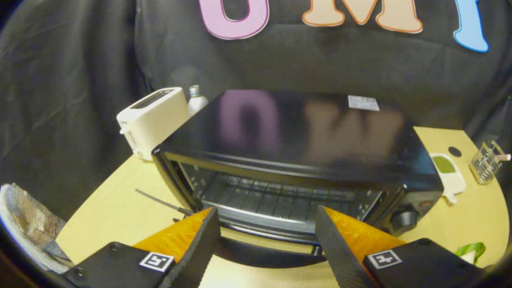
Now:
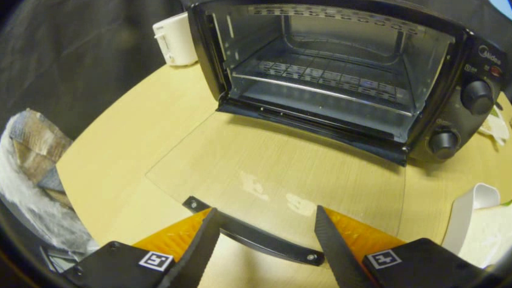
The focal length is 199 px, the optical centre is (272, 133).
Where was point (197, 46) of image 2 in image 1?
[166, 182]
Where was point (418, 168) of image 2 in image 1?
hidden
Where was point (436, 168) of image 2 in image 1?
hidden
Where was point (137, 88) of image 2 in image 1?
[111, 177]
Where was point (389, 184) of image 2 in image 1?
hidden
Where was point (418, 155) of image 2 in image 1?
hidden
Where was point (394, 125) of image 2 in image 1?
hidden
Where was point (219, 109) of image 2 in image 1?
hidden
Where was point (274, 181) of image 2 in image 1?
[253, 279]
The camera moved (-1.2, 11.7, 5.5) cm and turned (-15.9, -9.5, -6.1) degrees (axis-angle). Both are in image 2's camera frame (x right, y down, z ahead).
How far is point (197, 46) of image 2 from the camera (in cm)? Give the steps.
Same point in image 1: (166, 182)
Lens distortion: too large to triangulate
Estimated depth ≈ 21.5 cm
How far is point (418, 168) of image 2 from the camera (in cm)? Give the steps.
Same point in image 1: hidden, so can't triangulate
Estimated depth ≈ 21.0 cm
